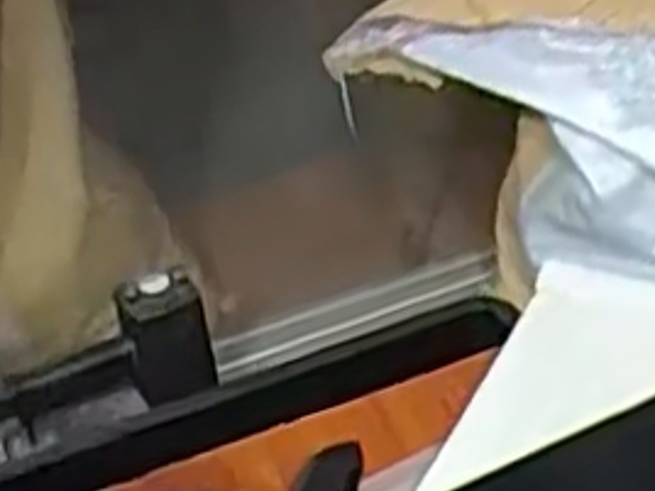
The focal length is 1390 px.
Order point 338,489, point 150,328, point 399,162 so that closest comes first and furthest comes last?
point 338,489 < point 150,328 < point 399,162

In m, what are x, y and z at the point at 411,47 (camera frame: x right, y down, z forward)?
(0.070, -0.163, 1.139)

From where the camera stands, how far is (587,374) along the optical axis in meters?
0.53

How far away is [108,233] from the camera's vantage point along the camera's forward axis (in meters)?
1.26

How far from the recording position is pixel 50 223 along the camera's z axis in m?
1.23

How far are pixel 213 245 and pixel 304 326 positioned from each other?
0.21 meters

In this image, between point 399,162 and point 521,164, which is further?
point 399,162

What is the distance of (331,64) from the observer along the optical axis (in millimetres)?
1183

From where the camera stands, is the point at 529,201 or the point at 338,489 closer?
the point at 338,489

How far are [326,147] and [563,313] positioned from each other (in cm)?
79.1

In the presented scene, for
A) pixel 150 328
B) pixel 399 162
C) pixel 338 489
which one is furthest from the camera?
pixel 399 162

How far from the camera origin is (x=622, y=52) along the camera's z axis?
43.08 inches

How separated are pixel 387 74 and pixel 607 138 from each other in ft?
0.66

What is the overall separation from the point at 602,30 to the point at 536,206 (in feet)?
0.57

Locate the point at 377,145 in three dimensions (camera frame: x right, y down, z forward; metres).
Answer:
(0.048, -0.096, 1.326)

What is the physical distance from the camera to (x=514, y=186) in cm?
127.6

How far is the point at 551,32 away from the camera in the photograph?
110.6 centimetres

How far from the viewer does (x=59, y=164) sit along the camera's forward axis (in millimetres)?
1204

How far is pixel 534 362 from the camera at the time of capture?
0.53 m

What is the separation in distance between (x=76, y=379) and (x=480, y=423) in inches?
29.00

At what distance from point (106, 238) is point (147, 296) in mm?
93

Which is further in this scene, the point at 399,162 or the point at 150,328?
the point at 399,162

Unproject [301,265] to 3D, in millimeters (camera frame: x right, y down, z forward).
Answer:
(-28, 22, 1561)
